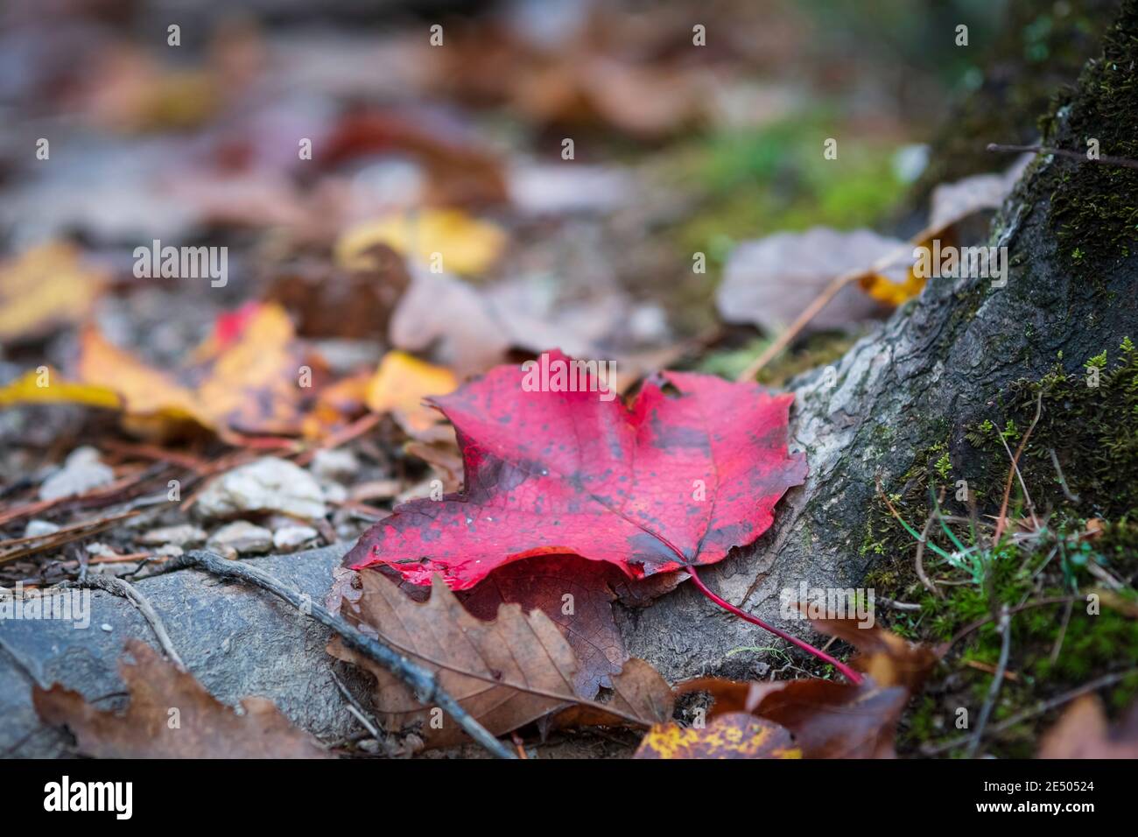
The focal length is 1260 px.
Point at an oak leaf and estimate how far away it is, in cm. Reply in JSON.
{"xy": [169, 724], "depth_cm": 23.0}
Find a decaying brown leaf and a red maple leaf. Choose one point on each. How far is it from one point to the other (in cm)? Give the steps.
Decaying brown leaf: pixel (486, 664), depth ≈ 23.9 cm
Red maple leaf: pixel (595, 480), depth ≈ 27.0 cm
Offset across the image ≈ 4.0 cm
Depth offset = 27.0 − 23.9 = 3.1 cm
Distance = √(offset across the image² + depth offset²) = √(4.0² + 3.1²) = 5.1 cm
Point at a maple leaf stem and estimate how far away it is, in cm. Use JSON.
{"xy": [773, 629], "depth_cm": 24.5}
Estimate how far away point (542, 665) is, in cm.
23.9
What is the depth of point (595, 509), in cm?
26.5
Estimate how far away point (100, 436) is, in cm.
35.5
